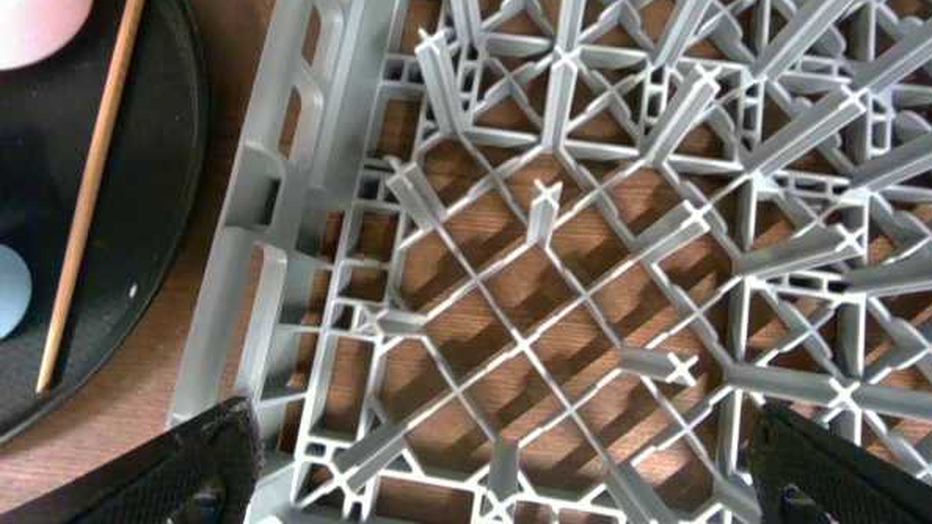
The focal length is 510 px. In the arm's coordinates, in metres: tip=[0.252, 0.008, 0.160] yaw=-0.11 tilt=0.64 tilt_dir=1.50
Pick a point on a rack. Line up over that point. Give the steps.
Rack: pixel (532, 209)
Spot straight below the gripper: (509, 377)
Gap right in the image: about 0.010 m
Gap up in the image: about 0.064 m
Image right, in the arm's axes = (cos(yaw), sin(yaw)) = (cos(-0.11), sin(-0.11)) = (0.994, -0.110)
Image up, in the arm's axes = (-sin(yaw), cos(yaw)) = (0.110, 0.994)
Move = gap right * image right + gap up * image up = 0.010 * (0.994, -0.110) + 0.064 * (0.110, 0.994) = (0.017, 0.063) m
Target = tip + move = (0.252, 0.008) + (0.017, 0.063) = (0.269, 0.071) m
Distance to move = sqrt(0.017^2 + 0.063^2) = 0.065 m
Already lined up (within 0.02 m)? 0.065 >= 0.02, so no
